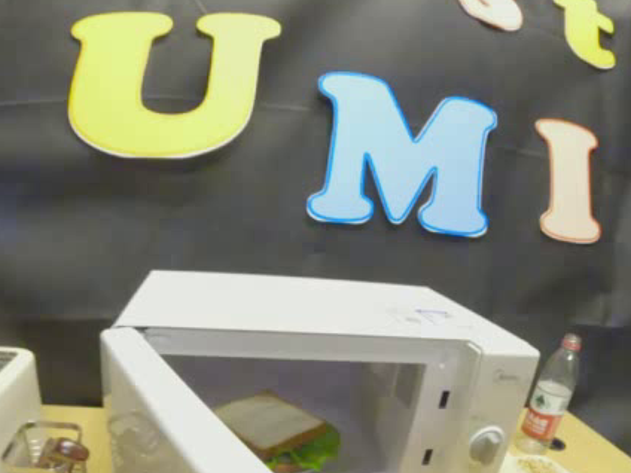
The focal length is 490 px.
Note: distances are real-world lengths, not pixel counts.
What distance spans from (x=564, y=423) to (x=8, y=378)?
39.46 inches

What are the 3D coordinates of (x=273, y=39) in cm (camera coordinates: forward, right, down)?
(80.2, -6.7, -41.6)

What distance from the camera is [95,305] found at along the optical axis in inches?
27.29

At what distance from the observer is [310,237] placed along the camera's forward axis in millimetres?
823

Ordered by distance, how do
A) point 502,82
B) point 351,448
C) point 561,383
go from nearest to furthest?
point 351,448 < point 561,383 < point 502,82

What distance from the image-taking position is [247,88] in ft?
2.578

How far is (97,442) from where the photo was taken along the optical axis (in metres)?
0.597

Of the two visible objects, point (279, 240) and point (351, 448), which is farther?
point (279, 240)

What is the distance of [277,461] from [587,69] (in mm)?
1183

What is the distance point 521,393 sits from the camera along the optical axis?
0.476m

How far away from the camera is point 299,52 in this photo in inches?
32.12

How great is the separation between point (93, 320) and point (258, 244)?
1.004 feet

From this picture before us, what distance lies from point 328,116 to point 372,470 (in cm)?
65.4

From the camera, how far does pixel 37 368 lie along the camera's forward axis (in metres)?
0.656

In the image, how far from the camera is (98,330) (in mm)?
692

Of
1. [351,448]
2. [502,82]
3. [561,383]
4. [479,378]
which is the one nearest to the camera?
[479,378]

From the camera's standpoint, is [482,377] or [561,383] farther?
[561,383]

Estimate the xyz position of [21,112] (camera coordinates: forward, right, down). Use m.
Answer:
(0.659, -0.463, -0.268)

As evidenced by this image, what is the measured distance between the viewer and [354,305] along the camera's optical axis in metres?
0.576

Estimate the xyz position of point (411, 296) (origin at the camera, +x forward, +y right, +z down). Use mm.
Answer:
(676, 140, 95)

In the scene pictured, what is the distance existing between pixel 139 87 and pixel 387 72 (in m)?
0.442

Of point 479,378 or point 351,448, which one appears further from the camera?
point 351,448

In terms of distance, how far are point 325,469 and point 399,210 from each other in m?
0.534
